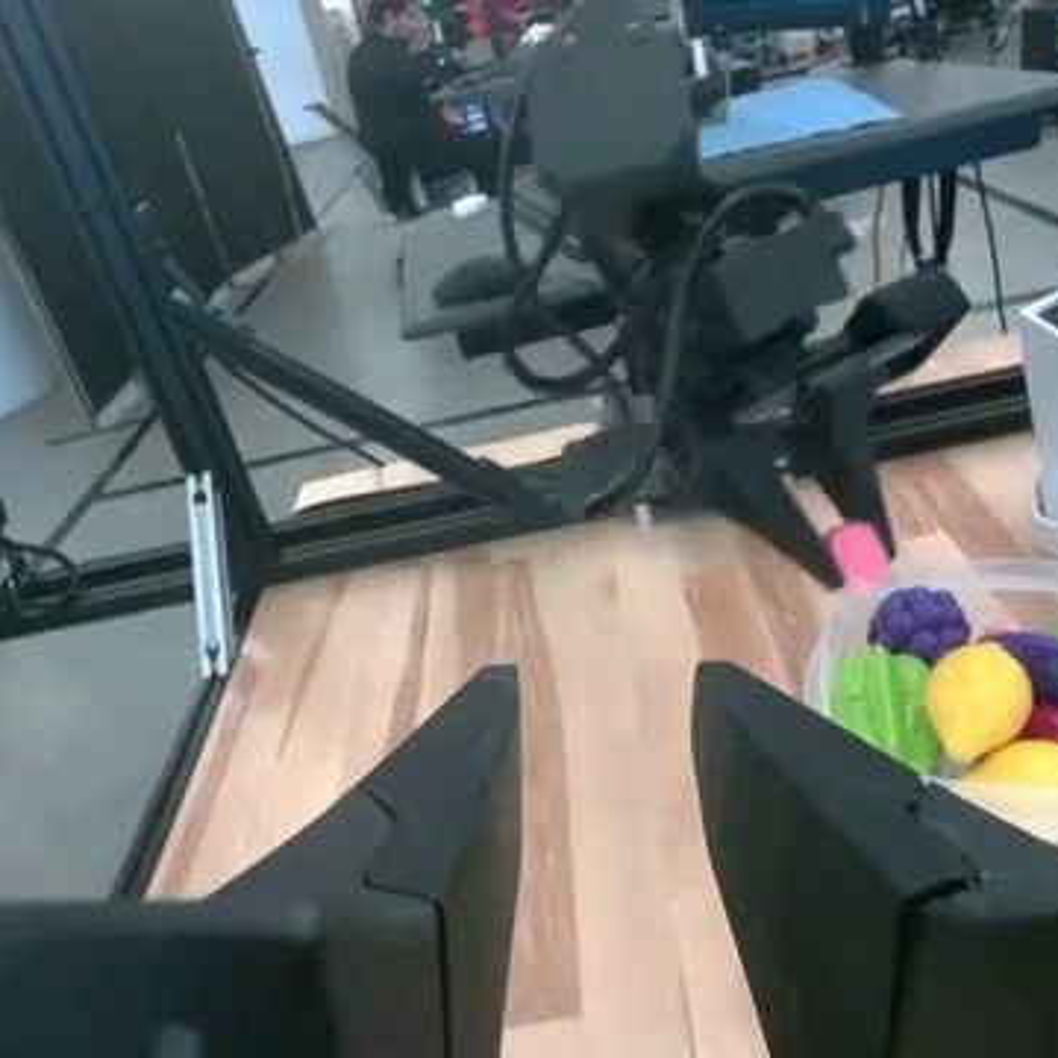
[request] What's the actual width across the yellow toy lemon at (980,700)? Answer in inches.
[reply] 1.8 in
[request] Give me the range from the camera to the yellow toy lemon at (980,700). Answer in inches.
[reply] 16.0 in
